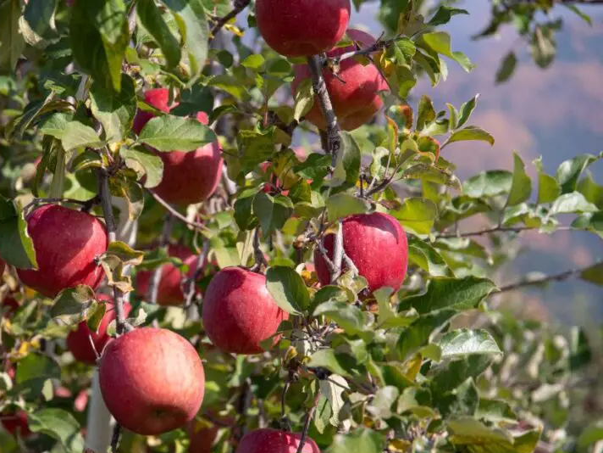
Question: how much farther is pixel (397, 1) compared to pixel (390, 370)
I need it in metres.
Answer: By about 0.207 metres.

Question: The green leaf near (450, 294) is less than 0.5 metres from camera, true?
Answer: No.

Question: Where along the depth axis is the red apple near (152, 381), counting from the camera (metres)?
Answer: Approximately 1.048 metres.

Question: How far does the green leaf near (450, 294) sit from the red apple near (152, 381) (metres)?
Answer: The distance is about 0.245 metres.

